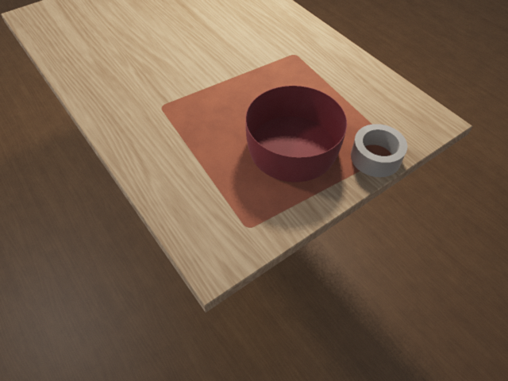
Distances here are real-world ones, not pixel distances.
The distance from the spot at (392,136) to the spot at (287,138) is 22 centimeters.
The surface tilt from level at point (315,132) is 0 deg.
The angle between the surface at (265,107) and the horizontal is 86 deg.
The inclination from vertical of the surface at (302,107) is 7 deg.
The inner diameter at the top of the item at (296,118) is 20 centimeters.
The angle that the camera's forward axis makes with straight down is 36 deg.
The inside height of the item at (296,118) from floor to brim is 8 centimeters.
